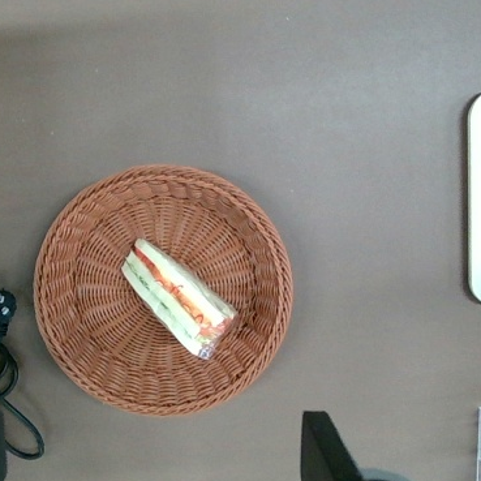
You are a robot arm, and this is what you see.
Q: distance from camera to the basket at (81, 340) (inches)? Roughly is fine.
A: 24
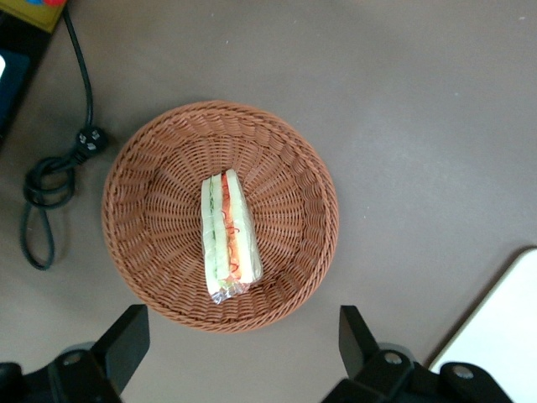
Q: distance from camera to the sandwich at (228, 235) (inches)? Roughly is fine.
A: 14
